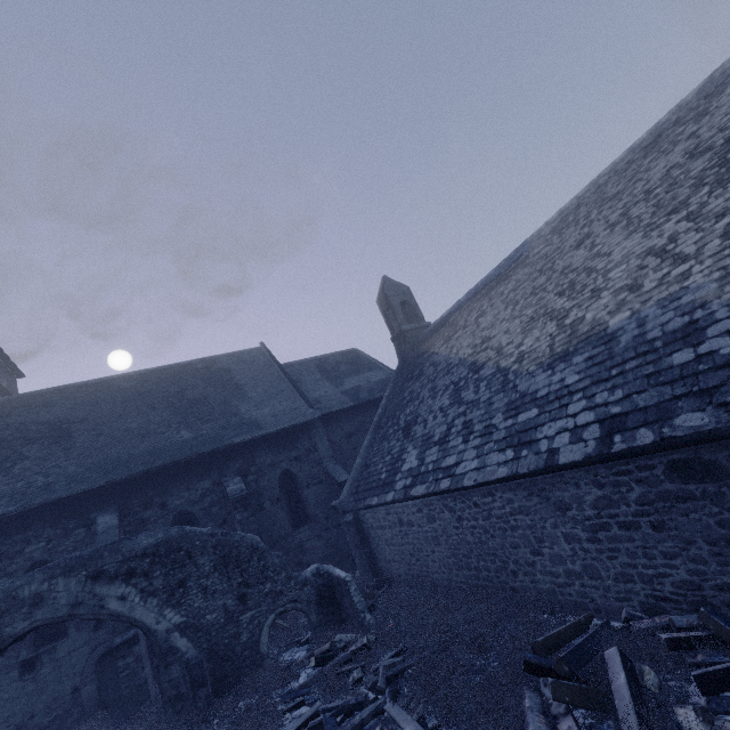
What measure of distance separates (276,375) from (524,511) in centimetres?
1562

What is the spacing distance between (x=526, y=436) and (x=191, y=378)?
57.4 ft

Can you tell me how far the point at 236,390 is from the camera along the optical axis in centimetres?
1902

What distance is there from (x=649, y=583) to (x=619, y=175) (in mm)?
9842

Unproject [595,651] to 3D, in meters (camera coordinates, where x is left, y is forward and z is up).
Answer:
(-3.38, 5.35, -4.20)

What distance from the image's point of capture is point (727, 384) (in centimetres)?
457

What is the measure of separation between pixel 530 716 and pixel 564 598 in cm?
312

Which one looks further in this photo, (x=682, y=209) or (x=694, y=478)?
(x=682, y=209)

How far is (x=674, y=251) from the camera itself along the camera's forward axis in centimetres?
647

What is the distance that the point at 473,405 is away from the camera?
9992mm

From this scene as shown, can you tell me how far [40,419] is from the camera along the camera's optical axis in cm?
1595

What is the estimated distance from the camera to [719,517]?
4719 millimetres

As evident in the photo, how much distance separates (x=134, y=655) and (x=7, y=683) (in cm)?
366

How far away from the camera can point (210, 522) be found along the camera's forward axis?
47.5 feet

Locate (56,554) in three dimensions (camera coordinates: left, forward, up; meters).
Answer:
(10.44, 12.35, -6.43)

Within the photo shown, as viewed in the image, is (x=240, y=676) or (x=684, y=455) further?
(x=240, y=676)

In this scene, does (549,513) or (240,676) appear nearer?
(549,513)

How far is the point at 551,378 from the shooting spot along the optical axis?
7.67 meters

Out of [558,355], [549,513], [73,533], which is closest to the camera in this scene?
[549,513]

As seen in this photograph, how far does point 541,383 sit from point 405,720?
255 inches

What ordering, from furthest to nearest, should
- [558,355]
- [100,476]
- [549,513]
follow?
[100,476] > [558,355] > [549,513]

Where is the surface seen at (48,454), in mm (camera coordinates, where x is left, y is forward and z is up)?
(12452, 14359, -3523)

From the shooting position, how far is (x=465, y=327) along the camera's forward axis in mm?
13562
